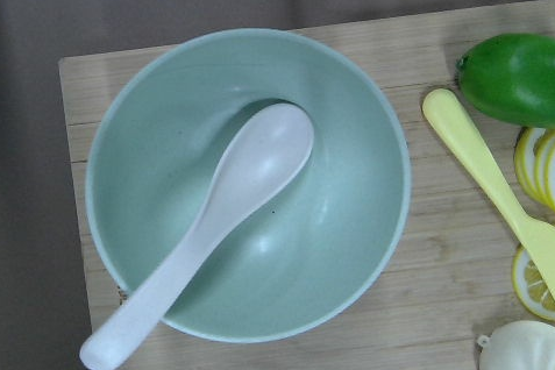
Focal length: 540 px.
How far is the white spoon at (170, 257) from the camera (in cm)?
24.1
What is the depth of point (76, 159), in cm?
32.7
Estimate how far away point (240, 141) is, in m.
0.259
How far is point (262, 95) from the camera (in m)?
0.263
